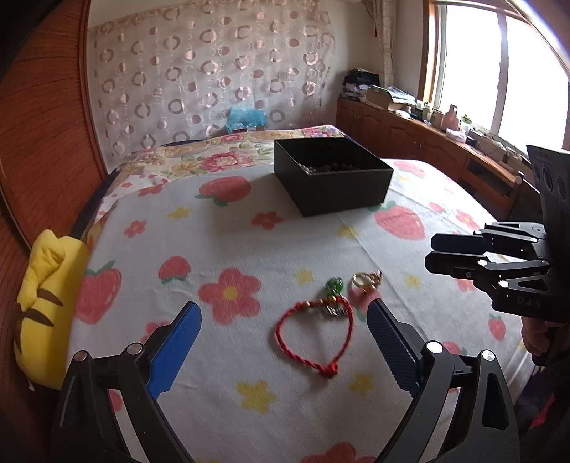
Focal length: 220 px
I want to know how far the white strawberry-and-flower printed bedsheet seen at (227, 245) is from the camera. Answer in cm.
22.4 cm
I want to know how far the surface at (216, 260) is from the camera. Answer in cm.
20.8 cm
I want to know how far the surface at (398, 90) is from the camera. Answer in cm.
139.5 cm
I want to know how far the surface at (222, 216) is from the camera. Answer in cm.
26.0 cm
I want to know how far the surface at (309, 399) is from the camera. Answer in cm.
12.1 cm
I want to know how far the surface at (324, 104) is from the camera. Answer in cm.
190.8 cm
